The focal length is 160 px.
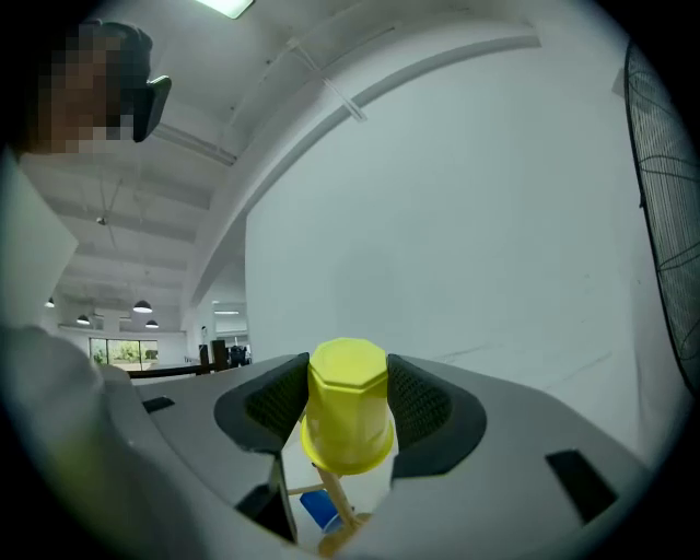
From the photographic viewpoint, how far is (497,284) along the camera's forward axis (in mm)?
297

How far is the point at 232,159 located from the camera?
5.232 feet

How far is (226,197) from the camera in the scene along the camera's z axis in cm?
159.9

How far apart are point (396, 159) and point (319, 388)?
625mm

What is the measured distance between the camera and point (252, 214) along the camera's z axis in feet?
3.512

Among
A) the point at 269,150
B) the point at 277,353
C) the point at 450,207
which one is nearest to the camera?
the point at 450,207

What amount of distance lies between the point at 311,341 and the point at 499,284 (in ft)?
1.965

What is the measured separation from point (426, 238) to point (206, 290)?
3248 mm

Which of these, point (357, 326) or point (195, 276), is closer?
point (357, 326)

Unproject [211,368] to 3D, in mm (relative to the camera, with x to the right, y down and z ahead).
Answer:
(-1546, 1013, 1405)

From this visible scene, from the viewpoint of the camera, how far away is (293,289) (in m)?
0.671

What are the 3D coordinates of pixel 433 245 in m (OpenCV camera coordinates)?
(0.214, -0.083, 0.387)

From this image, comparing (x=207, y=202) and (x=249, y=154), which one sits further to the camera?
(x=207, y=202)

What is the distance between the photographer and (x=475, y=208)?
0.334m

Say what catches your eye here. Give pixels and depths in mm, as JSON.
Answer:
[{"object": "yellow cup", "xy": [348, 421], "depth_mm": 76}]

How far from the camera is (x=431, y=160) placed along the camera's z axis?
40.4 cm

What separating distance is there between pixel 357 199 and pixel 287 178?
1.926 feet

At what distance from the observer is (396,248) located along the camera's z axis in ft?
1.452
